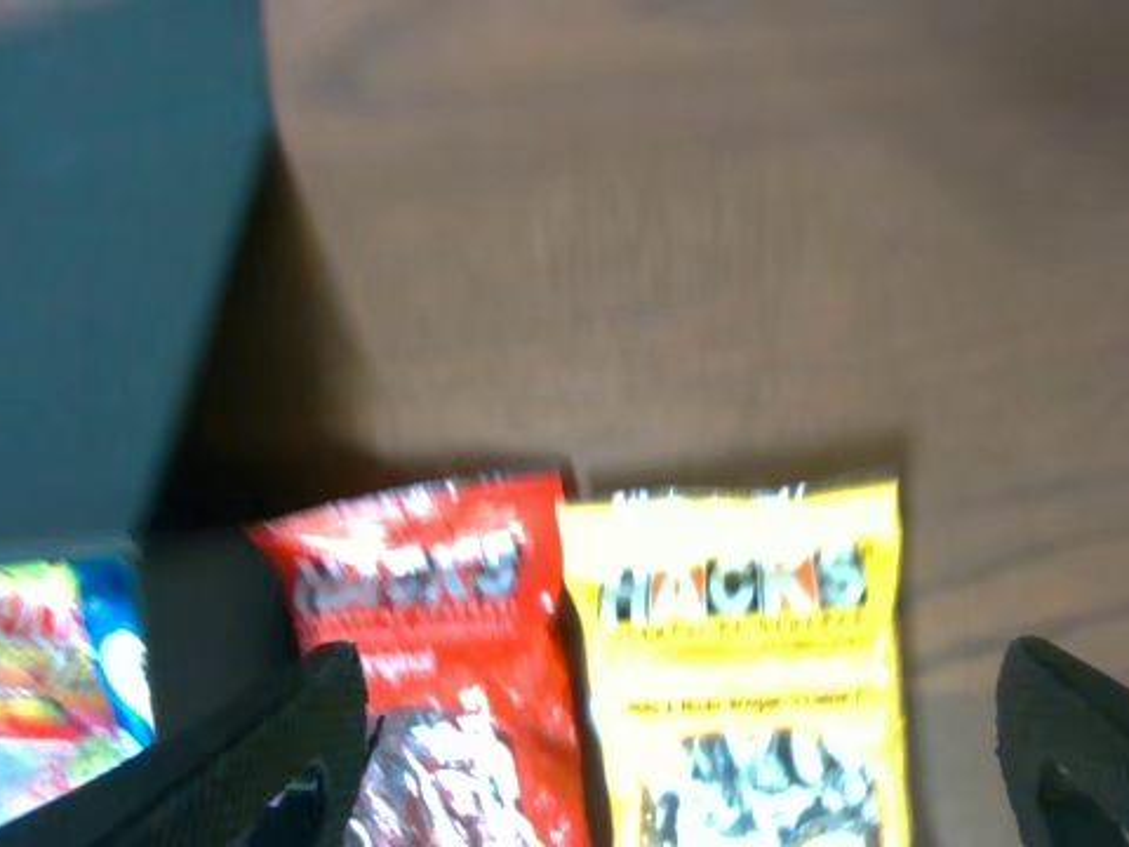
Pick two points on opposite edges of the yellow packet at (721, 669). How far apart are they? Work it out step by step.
Actual size: about 10.0 cm
Endpoints: (589, 674), (897, 664)
Size in pixels = sqrt((897 - 589)^2 + (674 - 664)^2) = 308 px
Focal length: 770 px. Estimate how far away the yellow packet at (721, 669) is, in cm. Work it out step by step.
Distance from the camera = focal length * actual size / size in pixels = 770 * 10.0 / 308 = 25.0 cm
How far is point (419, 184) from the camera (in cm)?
29.8
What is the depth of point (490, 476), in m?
0.290
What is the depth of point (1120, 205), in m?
0.241
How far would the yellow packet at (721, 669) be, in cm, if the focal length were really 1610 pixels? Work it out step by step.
Distance from the camera = focal length * actual size / size in pixels = 1610 * 10.0 / 308 = 52.3 cm
